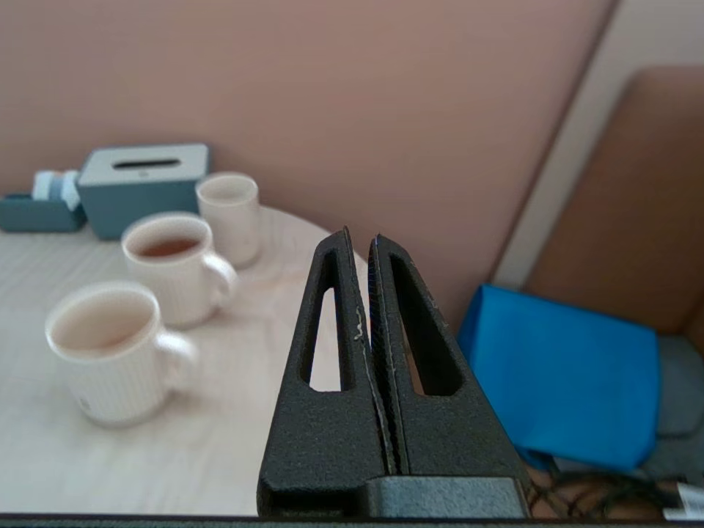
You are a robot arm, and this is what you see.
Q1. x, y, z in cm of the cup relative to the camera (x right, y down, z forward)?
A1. [-16.7, 7.6, 38.7]

